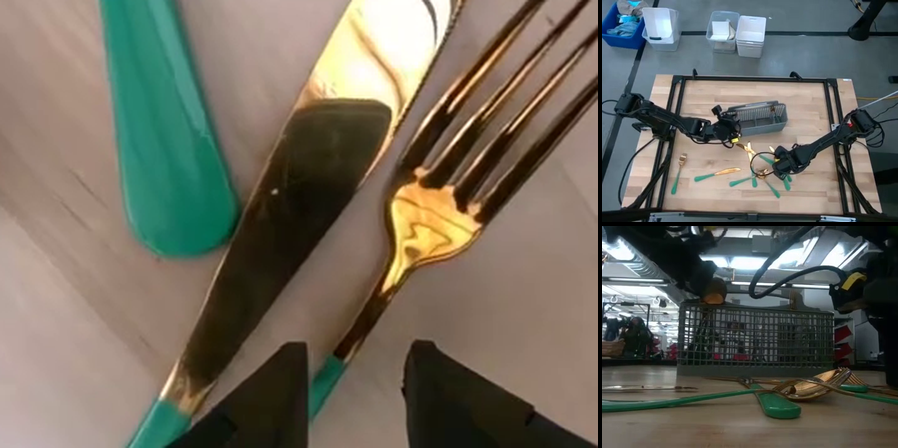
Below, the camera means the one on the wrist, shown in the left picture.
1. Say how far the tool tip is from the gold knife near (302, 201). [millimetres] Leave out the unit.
35
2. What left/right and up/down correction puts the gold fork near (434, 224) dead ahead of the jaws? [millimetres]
right: 15 / up: 26
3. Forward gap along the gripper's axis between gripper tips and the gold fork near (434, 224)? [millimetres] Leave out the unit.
10
